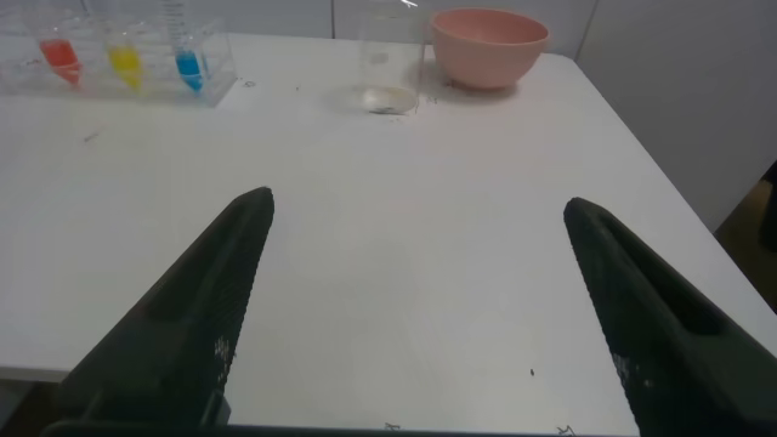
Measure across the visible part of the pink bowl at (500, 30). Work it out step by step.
Real size ≈ 12.6 cm
Edge pixels: (435, 49), (543, 49)
Apparent size = 543 − 435 = 108 px
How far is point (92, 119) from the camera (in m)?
0.422
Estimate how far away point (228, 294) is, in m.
0.087
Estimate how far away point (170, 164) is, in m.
0.366
